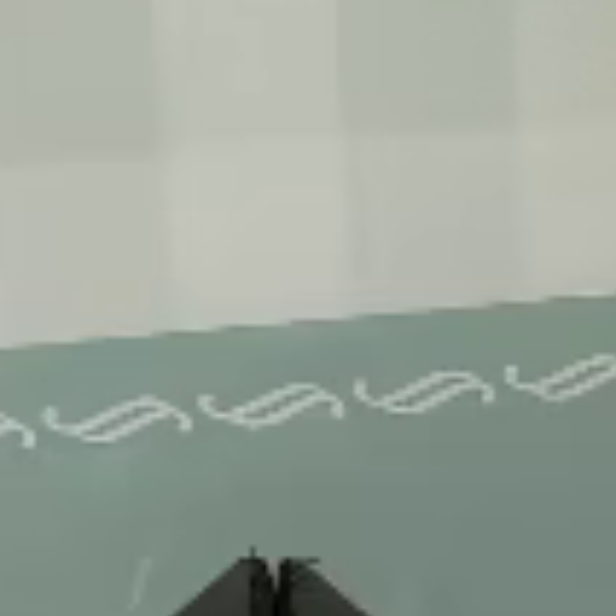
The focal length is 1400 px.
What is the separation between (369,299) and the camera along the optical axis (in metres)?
0.315

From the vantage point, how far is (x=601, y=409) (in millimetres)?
322

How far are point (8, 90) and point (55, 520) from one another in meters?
0.095

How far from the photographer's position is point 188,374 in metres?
0.312

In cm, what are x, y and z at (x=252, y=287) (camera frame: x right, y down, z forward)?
(-1.2, -0.4, 31.2)

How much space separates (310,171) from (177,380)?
5.5 centimetres

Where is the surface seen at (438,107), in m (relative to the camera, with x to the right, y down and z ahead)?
(0.029, -0.044, 0.312)

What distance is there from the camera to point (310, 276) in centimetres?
31.3

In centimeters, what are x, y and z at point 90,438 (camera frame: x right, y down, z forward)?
(-4.9, 2.9, 31.2)

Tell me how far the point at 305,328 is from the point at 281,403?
0.018m

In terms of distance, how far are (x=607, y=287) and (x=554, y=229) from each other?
0.060ft

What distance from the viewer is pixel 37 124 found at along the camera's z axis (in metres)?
0.304

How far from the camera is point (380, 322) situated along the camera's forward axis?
315mm

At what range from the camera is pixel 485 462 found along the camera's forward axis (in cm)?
32.1

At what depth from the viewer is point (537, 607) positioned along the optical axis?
0.326m

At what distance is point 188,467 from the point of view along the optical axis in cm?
31.4

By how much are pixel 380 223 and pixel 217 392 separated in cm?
5.2

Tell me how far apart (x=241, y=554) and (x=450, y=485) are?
51 mm
